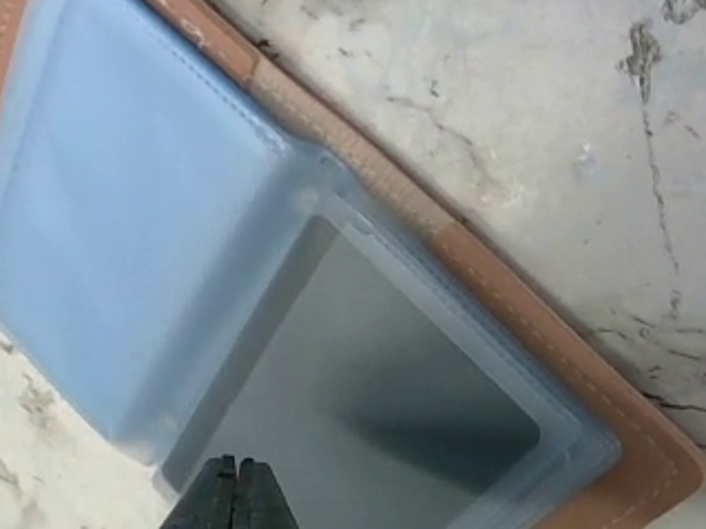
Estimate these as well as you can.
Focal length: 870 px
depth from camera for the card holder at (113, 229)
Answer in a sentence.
It's 17.8 cm away.
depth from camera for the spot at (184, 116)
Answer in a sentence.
It's 15.8 cm away.
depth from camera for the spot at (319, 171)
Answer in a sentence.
It's 15.1 cm away.
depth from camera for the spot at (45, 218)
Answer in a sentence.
It's 18.7 cm away.
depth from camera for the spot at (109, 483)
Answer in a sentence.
It's 22.9 cm away.
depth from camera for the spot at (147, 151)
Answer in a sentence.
It's 16.6 cm away.
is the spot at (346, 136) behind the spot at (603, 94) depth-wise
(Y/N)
Y
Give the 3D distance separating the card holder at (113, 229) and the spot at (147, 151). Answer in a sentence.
It's about 2.1 cm.
